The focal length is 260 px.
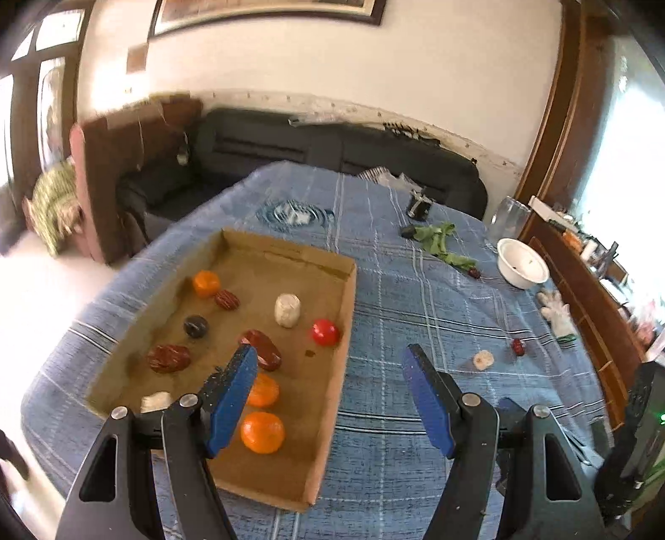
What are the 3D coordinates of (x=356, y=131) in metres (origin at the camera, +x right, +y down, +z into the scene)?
(0.138, -0.781, 1.303)

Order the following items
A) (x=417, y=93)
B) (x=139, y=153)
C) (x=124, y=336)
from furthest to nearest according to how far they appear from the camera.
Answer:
1. (x=417, y=93)
2. (x=139, y=153)
3. (x=124, y=336)

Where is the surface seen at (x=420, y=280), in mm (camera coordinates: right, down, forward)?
(144, 17, 406)

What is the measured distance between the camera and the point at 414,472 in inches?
6.91

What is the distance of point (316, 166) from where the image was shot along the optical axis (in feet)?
4.403

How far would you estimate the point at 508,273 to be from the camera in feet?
1.527

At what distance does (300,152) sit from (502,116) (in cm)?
131.3

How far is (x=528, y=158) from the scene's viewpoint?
126.1cm

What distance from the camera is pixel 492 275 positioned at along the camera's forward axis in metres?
0.483

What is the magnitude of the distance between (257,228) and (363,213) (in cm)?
24.5

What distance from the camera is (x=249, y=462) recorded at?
160 millimetres

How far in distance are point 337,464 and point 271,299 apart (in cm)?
20.4

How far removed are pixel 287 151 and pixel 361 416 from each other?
141.9 cm

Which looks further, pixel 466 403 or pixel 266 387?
pixel 266 387

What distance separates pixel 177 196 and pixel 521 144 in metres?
2.150

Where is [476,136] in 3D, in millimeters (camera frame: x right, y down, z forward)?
(915, -855, 1307)

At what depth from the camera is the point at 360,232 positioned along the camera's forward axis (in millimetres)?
494

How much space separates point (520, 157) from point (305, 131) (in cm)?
141.0

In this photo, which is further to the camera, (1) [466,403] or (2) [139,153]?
(2) [139,153]

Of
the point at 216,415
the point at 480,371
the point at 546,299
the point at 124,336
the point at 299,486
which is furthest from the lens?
the point at 546,299

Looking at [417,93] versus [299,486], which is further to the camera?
[417,93]

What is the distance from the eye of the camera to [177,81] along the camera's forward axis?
4.399 ft

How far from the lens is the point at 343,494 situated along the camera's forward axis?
0.504ft
